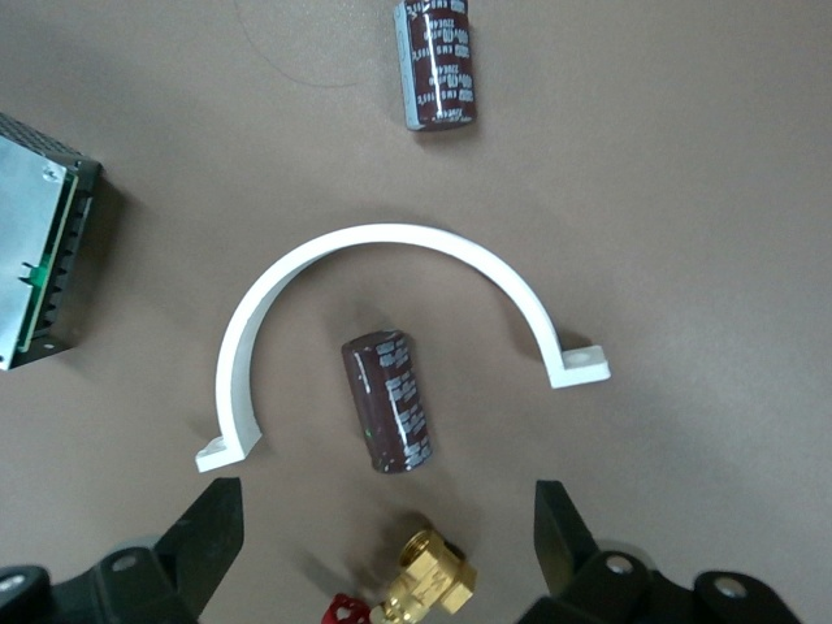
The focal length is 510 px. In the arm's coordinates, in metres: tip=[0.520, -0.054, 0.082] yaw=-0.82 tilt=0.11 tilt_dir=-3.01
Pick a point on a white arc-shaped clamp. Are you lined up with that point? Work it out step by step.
White arc-shaped clamp: at (390, 234)
Where the gripper would land: (406, 430)
Error right in the picture ≈ -0.004 m
Error up in the picture ≈ 0.087 m
Picture right, in the arm's axes = (cos(yaw), sin(yaw)) = (cos(-0.82), sin(-0.82)) = (0.682, -0.731)
Picture up, in the arm's axes = (-sin(yaw), cos(yaw)) = (0.731, 0.682)
Move = error right · picture right + error up · picture up = -0.004 · (0.682, -0.731) + 0.087 · (0.731, 0.682) = (0.061, 0.062) m
Target = tip + move = (0.520, -0.054) + (0.061, 0.062) = (0.581, 0.008) m
Distance to move = √(0.061² + 0.062²) = 0.087 m
Lined up (within 0.02 m)? 0.087 ≥ 0.02, so no
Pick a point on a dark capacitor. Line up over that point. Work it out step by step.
Dark capacitor: at (388, 401)
Where the gripper would land: (406, 430)
Error right in the picture ≈ -0.007 m
Error up in the picture ≈ 0.015 m
Picture right, in the arm's axes = (cos(yaw), sin(yaw)) = (cos(-0.82), sin(-0.82)) = (0.682, -0.731)
Picture up, in the arm's axes = (-sin(yaw), cos(yaw)) = (0.731, 0.682)
Move = error right · picture right + error up · picture up = -0.007 · (0.682, -0.731) + 0.015 · (0.731, 0.682) = (0.006, 0.015) m
Target = tip + move = (0.520, -0.054) + (0.006, 0.015) = (0.526, -0.039) m
Distance to move = √(0.006² + 0.015²) = 0.016 m
Lined up before the move (within 0.02 m)? 0.016 < 0.02, so yes
